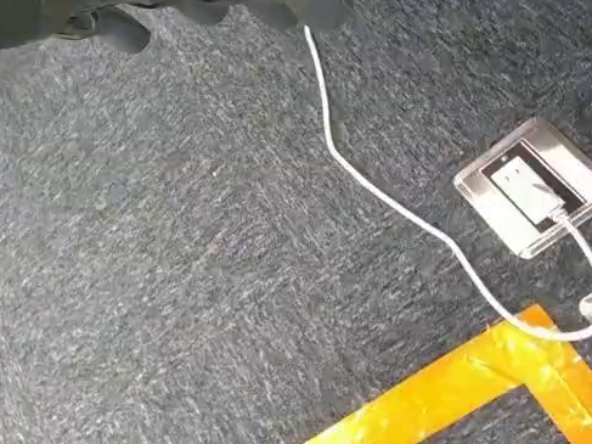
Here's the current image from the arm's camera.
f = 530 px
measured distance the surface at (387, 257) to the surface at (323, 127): 196 mm
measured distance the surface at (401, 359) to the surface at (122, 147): 558 mm
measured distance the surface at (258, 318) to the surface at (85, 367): 344 mm
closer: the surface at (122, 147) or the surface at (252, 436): the surface at (252, 436)
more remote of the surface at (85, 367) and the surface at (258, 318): the surface at (85, 367)
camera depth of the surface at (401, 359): 657 mm
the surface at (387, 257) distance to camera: 675 mm
